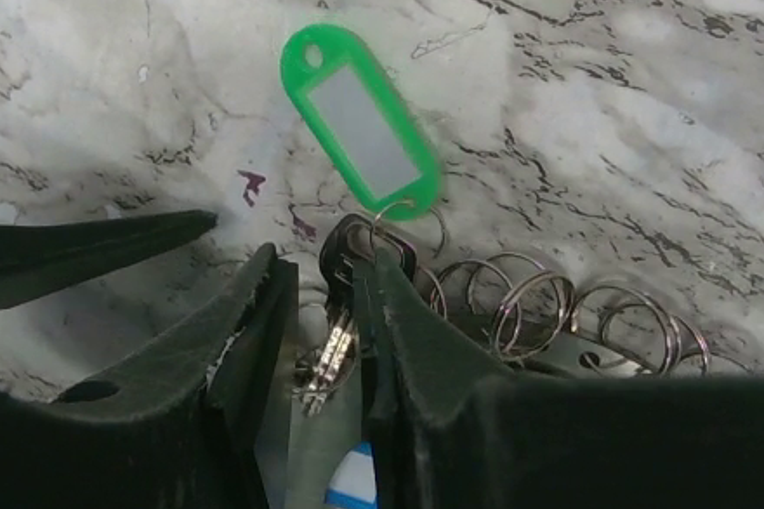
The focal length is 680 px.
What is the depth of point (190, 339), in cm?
9.3
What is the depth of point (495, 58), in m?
0.140
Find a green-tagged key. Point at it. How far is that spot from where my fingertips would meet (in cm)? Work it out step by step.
Where the fingertips would meet: at (325, 264), depth ~ 14.9 cm
Green-tagged key: at (341, 91), depth ~ 15.3 cm
Ahead = object depth - fingertip depth = 15.3 - 14.9 = 0.4 cm
Right of the fingertips ~ 0.3 cm
Down from the fingertips ~ -3.8 cm
Distance = sqrt(ahead**2 + right**2 + down**2) = sqrt(0.4**2 + 0.3**2 + (-3.8)**2) = 3.8 cm
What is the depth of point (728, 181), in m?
0.133
